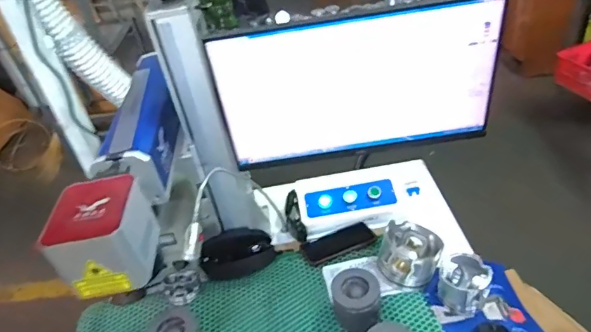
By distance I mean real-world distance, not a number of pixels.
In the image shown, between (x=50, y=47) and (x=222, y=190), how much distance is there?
0.450m

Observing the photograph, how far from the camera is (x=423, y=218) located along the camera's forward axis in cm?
103.7

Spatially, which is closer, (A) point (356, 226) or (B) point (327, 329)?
(B) point (327, 329)

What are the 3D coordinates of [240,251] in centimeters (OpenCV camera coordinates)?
(-12.2, 19.1, 98.4)

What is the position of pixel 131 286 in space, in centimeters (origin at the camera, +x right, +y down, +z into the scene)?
(-21.3, 15.6, 57.7)

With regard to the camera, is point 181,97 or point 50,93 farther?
point 50,93

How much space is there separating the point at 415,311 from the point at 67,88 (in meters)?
0.854

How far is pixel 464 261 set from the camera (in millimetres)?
874

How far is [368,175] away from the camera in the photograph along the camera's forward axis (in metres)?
1.170

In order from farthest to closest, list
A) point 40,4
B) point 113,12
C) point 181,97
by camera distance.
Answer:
point 113,12 → point 40,4 → point 181,97

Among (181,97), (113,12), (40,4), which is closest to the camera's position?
(181,97)

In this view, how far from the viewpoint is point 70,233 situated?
54.1 centimetres

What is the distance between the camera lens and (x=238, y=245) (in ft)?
3.226

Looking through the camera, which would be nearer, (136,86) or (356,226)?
(136,86)

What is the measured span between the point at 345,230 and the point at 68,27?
0.766 metres

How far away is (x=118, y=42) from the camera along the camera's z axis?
245.2 cm

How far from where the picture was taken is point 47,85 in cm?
92.8

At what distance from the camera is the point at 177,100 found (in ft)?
2.703

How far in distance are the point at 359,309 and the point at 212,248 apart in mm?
350

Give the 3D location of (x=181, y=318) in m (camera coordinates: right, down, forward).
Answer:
(-0.200, 0.268, 0.781)

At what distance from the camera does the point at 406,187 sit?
1.085 m

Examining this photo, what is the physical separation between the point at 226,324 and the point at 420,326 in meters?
0.372

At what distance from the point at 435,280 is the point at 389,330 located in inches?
8.29
